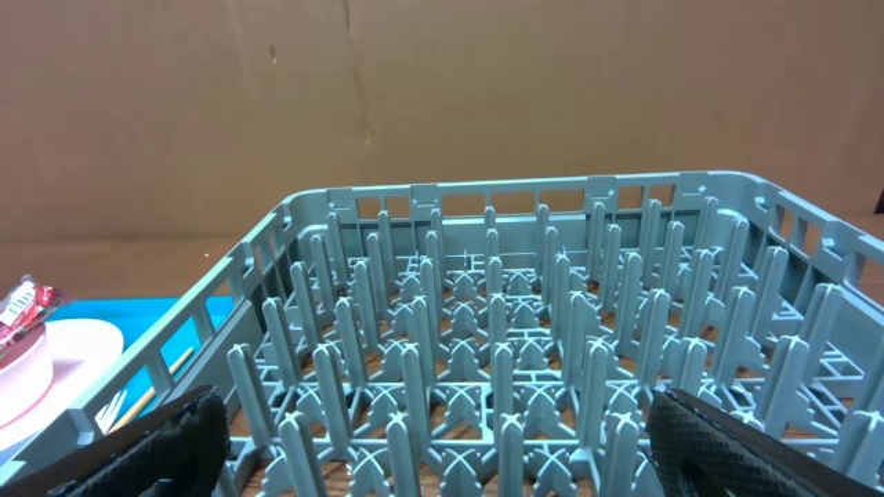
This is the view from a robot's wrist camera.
Which way is the pink plate at (84, 338) from the gripper, left or right?
=> left
Tell me the distance between the camera and the pink plate at (84, 338). (in mm) Number only.
=> 404
